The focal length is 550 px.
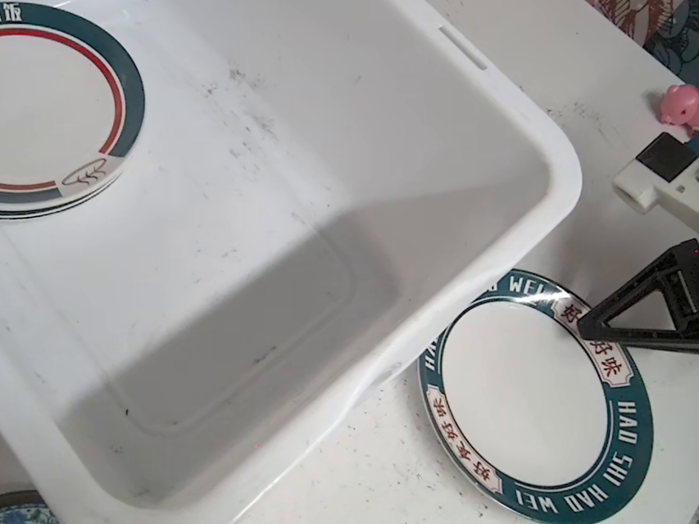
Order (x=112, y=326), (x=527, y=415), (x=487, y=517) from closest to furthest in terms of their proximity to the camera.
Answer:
(x=112, y=326)
(x=487, y=517)
(x=527, y=415)

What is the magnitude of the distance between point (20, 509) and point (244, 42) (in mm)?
355

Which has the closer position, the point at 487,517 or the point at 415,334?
the point at 415,334

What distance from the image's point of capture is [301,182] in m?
0.452

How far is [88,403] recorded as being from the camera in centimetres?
31.6

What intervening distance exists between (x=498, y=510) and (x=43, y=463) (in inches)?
11.95

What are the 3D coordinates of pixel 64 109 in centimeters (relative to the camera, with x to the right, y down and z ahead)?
(-21.5, -10.7, 39.7)

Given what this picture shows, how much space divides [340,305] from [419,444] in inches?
4.18

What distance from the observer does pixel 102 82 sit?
0.411 meters

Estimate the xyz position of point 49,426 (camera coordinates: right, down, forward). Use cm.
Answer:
(-10.6, 5.4, 17.7)

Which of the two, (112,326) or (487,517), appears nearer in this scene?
(112,326)

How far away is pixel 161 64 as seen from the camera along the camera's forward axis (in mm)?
466

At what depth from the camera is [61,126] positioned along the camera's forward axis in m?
0.390

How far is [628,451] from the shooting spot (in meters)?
0.423

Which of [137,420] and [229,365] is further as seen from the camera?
[229,365]

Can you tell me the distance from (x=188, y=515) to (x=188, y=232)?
0.823 feet

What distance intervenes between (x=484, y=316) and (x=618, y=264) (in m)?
0.152

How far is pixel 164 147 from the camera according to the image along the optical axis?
0.426m

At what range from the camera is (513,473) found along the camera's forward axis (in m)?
0.391

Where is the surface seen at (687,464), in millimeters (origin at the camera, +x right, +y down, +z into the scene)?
(246, 144, 447)

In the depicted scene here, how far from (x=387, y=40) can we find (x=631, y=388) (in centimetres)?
30.0

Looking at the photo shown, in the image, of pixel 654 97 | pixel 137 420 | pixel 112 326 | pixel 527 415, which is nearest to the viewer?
pixel 137 420

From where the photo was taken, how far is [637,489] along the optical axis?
15.99 inches
